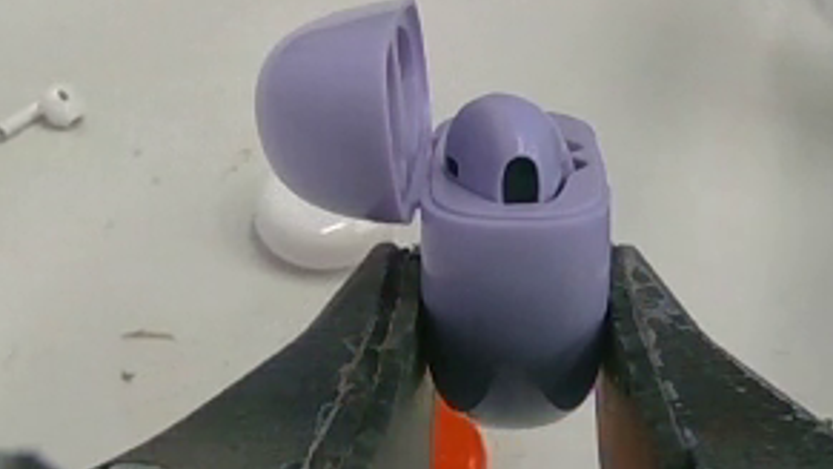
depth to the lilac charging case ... 116 mm
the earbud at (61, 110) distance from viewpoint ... 417 mm
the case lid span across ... 18 mm
